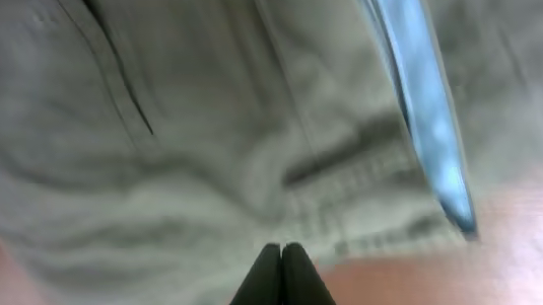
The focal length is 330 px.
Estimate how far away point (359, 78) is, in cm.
15.1
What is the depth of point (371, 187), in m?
0.163
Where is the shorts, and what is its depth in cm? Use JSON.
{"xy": [165, 108], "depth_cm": 18.9}
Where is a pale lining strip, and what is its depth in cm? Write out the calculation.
Position in the image: (418, 108)
Edge pixels: (398, 100), (449, 85)
Apparent size = √((449 − 398)² + (100 − 85)²) = 53 px
True size ≈ 2.2 cm
Distance = focal length × true size ÷ apparent size = 330 × 2.2 ÷ 53 = 13.7 cm
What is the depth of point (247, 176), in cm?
18.5
